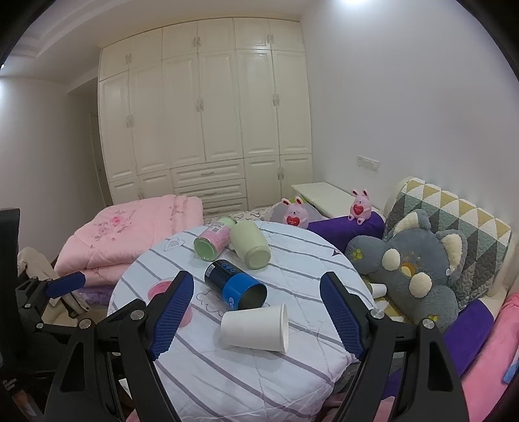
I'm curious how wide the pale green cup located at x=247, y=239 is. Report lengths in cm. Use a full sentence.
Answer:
The pale green cup located at x=247, y=239 is roughly 7.3 centimetres across.
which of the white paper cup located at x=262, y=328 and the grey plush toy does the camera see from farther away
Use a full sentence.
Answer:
Of the white paper cup located at x=262, y=328 and the grey plush toy, the one with the larger depth is the grey plush toy.
